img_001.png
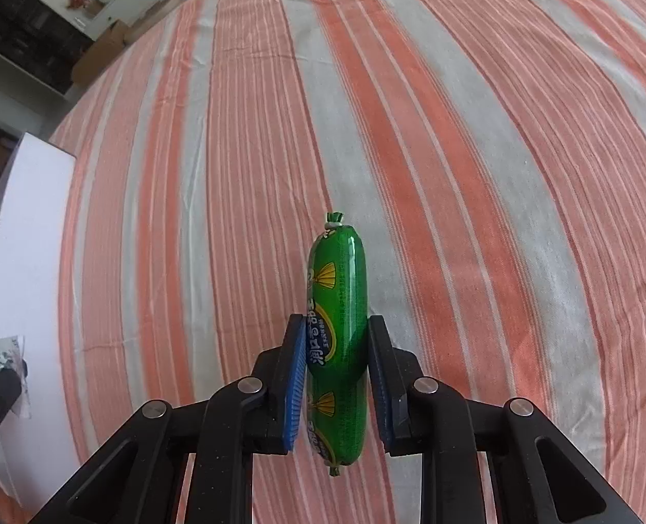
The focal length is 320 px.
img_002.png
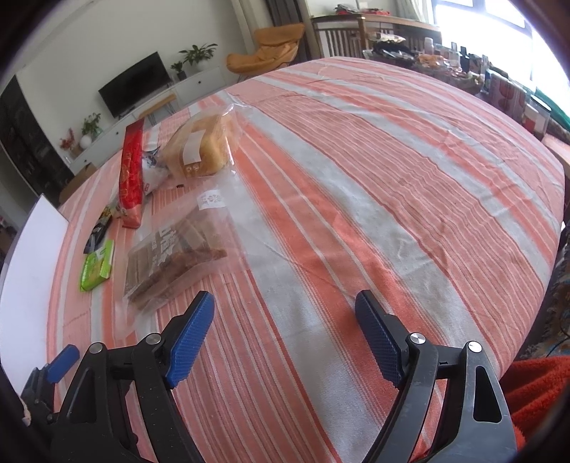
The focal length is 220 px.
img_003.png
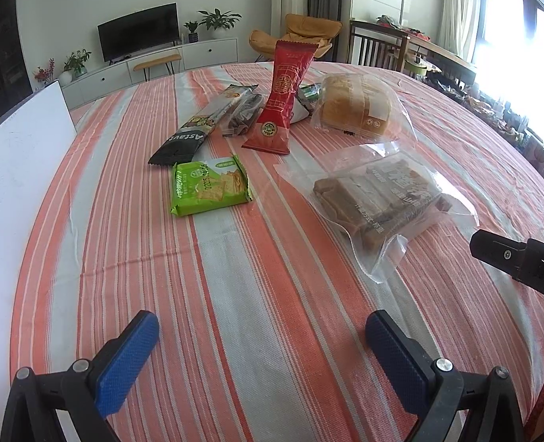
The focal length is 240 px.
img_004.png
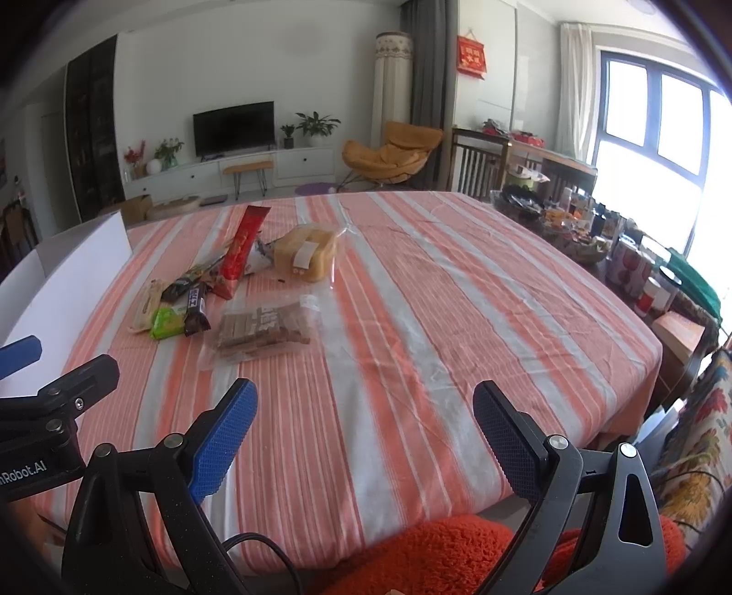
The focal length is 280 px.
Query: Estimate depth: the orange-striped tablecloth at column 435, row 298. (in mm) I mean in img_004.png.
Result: Approximately 344mm
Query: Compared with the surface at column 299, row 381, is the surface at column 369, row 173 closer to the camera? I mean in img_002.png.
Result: No
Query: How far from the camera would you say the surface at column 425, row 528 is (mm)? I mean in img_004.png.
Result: Approximately 130mm
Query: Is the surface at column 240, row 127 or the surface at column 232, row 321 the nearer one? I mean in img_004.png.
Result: The surface at column 232, row 321
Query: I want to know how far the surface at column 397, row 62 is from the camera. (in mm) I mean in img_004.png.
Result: Approximately 2000mm
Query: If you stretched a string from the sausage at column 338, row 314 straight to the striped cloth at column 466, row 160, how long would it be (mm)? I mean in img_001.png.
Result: Approximately 96mm
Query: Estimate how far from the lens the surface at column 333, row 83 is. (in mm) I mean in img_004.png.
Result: Approximately 2279mm
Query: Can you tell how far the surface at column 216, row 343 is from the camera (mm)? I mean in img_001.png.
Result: Approximately 170mm
